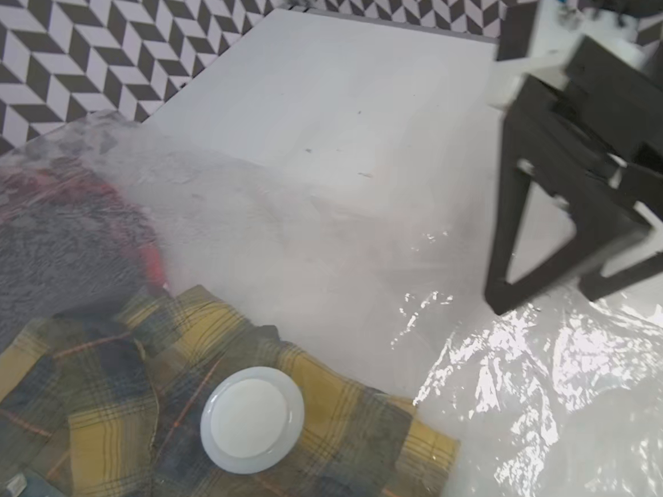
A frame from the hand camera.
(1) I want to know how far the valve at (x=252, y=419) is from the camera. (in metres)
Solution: 0.238 metres.
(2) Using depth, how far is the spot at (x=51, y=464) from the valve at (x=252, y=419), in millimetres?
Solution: 114 millimetres.
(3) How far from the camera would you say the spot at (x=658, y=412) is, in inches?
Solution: 6.8 inches.
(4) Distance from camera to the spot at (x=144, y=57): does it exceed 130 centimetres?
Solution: No.
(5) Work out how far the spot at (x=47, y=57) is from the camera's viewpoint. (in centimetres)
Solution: 49.6 centimetres.
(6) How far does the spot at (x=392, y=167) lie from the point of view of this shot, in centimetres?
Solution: 35.3 centimetres.
